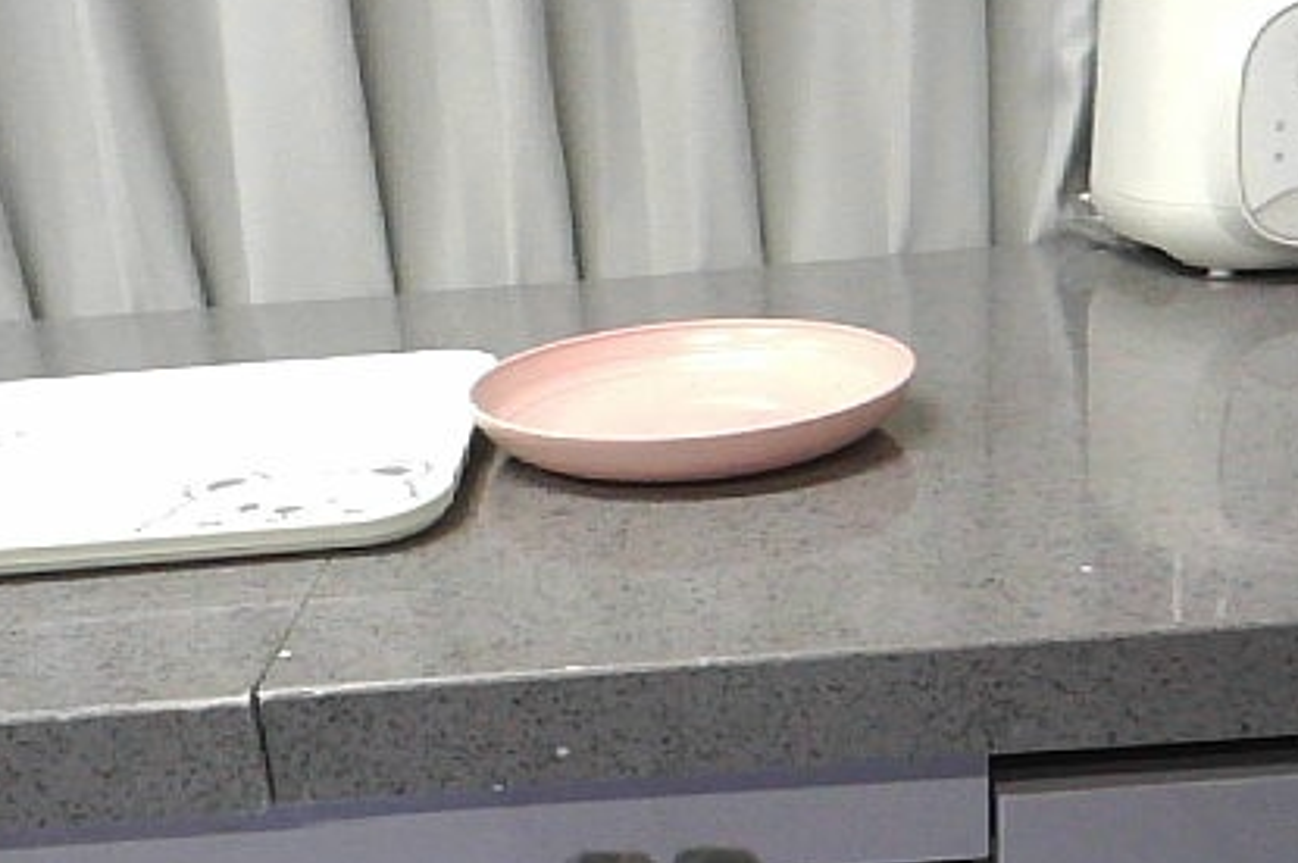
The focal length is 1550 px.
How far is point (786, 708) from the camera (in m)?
0.48
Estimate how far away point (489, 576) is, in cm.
55.0
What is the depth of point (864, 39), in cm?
102.9
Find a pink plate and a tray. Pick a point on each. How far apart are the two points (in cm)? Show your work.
Pink plate: at (683, 401), depth ≈ 72.2 cm
Tray: at (301, 454), depth ≈ 69.1 cm
Difference in the image plane ≈ 17.2 cm
Depth difference = 72.2 − 69.1 = 3.1 cm
Distance = √(difference in the image plane² + depth difference²) = √(17.2² + 3.1²) = 17.5 cm
